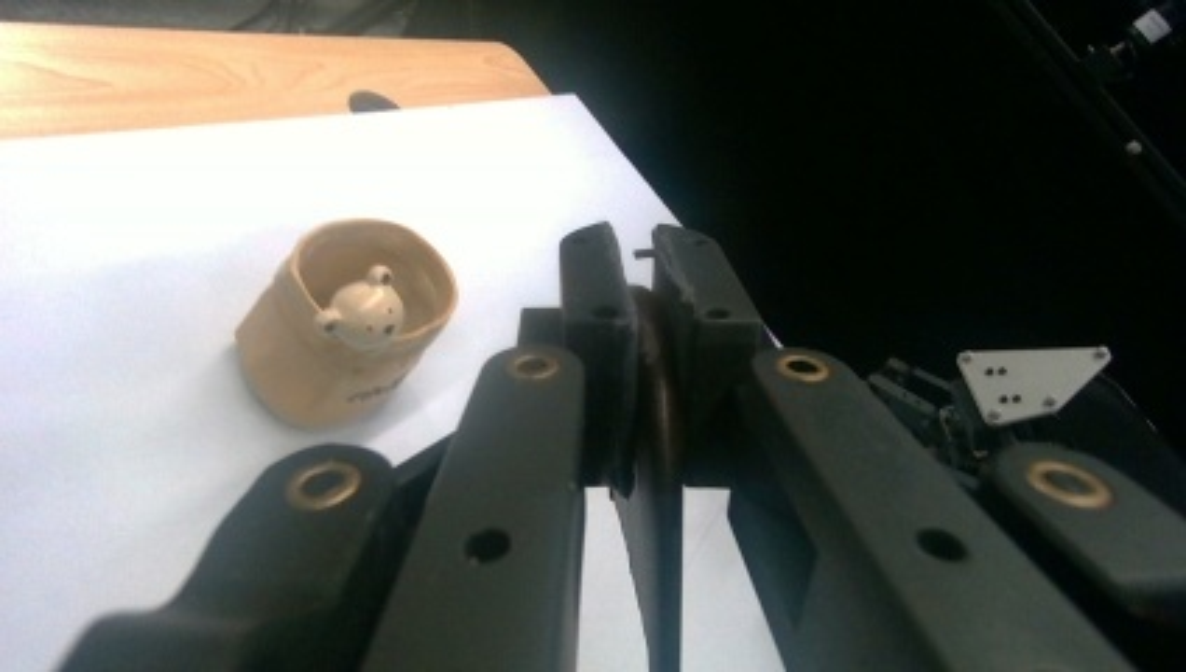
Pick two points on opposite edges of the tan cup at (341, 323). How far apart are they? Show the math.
True span ≈ 10.4 cm
Edge pixels: (275, 410), (411, 232)
Apparent span = √((411 - 275)² + (410 - 232)²) = 224 px
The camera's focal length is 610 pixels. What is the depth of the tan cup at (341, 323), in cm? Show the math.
Depth = focal length × true span / apparent span = 610 × 10.4 / 224 = 28.3 cm
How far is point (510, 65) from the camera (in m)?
0.66
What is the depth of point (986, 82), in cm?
100.5
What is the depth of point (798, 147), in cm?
114.4
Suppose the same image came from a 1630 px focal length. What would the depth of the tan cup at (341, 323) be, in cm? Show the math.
Depth = focal length × true span / apparent span = 1630 × 10.4 / 224 = 75.7 cm
